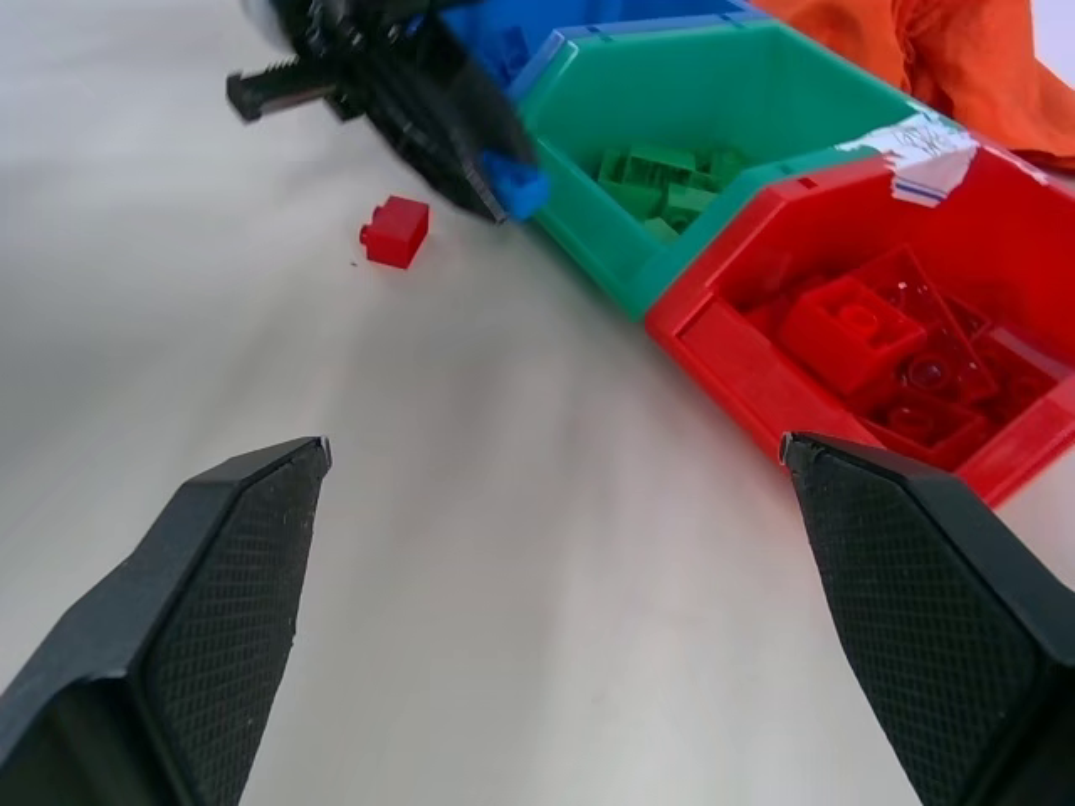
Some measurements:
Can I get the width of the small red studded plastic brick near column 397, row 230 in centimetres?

2.4 cm or so.

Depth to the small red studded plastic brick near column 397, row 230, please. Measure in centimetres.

About 28.2 cm.

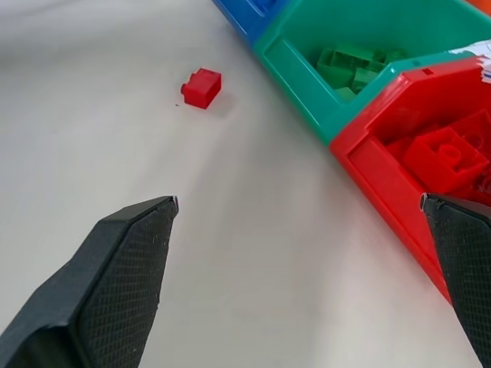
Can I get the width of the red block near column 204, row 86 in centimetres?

2.3 cm or so.

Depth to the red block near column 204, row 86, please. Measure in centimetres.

About 27.8 cm.

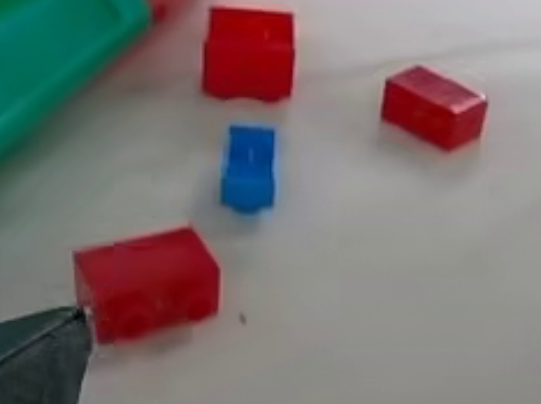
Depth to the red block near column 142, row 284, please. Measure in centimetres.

About 22.0 cm.

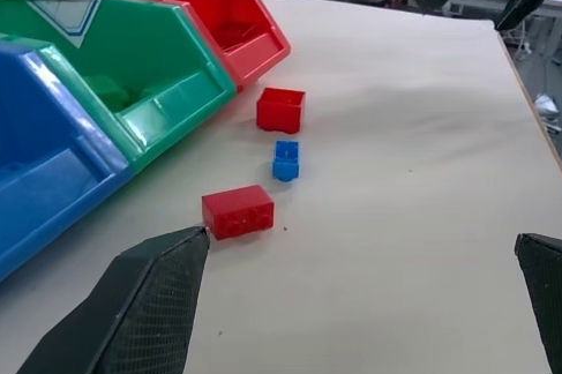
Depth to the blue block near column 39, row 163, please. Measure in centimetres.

About 18.6 cm.

